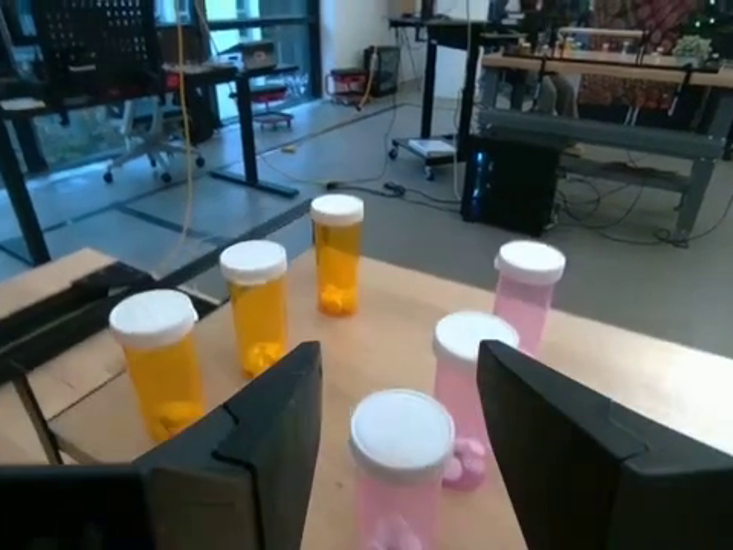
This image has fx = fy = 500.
> Is the white cap at (153, 318) left or right of the gripper, and by how much? Reply in plain English.
Lining my fingers up with the white cap at (153, 318) takes a sideways move of 0.079 metres to the left.
> In image terms, is the pink medicine bottle at (529, 262) left of the end effector?
No.
> How far in front of the end effector tip, along its axis, is the pink medicine bottle at (529, 262)? Reply in plain English.
Projected onto the approach axis, the distance from the fingertips to the pink medicine bottle at (529, 262) comes to 0.095 metres.
> Project the fingertip-to-white cap at (153, 318) vector onto the approach axis: how long is it? Reply in plain English.
The gripper's remaining advance to be level with the white cap at (153, 318) is 0.050 metres.
